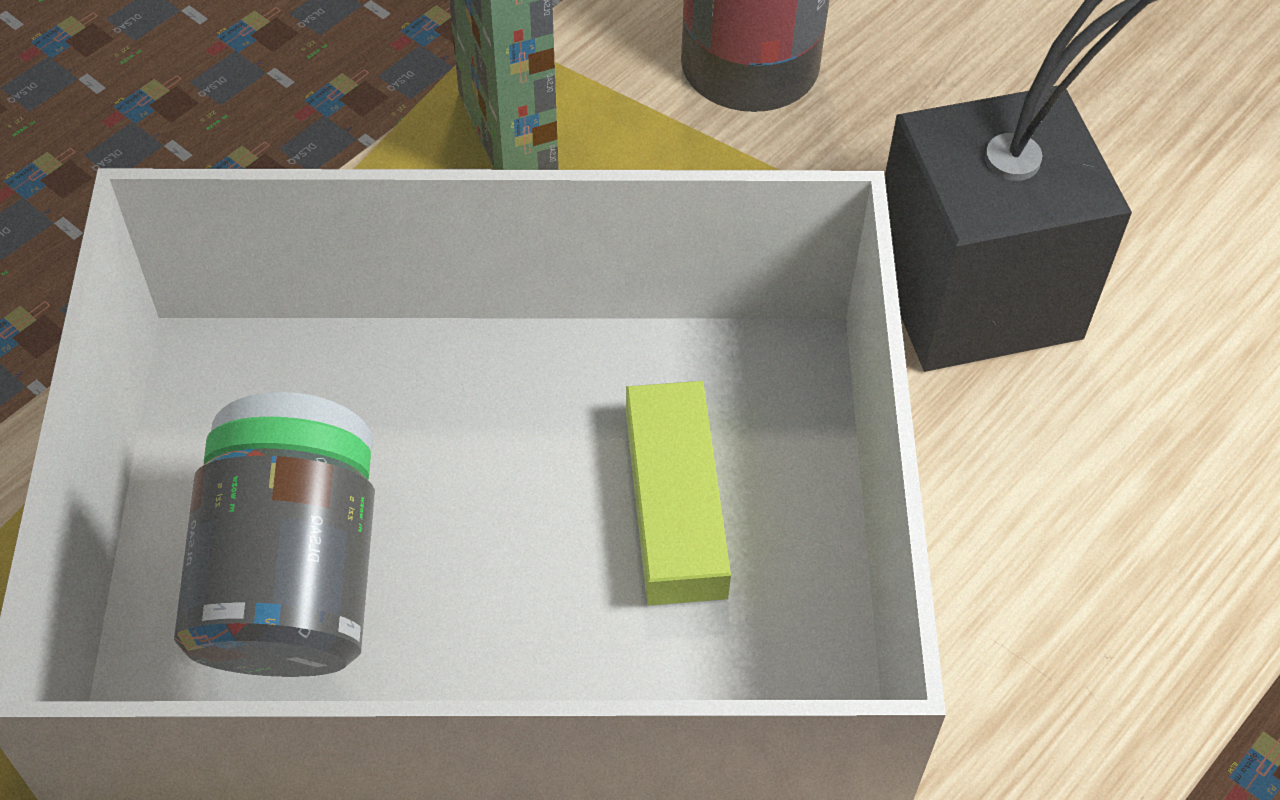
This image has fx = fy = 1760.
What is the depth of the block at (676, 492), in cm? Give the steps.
Real size ≈ 4.3 cm
Edges: (635, 497), (718, 488)
Size in the image = √((718 - 635)² + (497 - 488)²) = 83 px
Distance from the camera = focal length × real size / size in the image = 1760 × 4.3 / 83 = 91.2 cm
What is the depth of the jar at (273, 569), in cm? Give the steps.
Real size ≈ 11.6 cm
Edges: (264, 675), (288, 417)
Size in the image = √((288 - 264)² + (675 - 417)²) = 259 px
Distance from the camera = focal length × real size / size in the image = 1760 × 11.6 / 259 = 78.8 cm
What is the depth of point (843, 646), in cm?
87.9
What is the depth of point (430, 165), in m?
1.058
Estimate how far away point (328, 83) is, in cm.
232.1
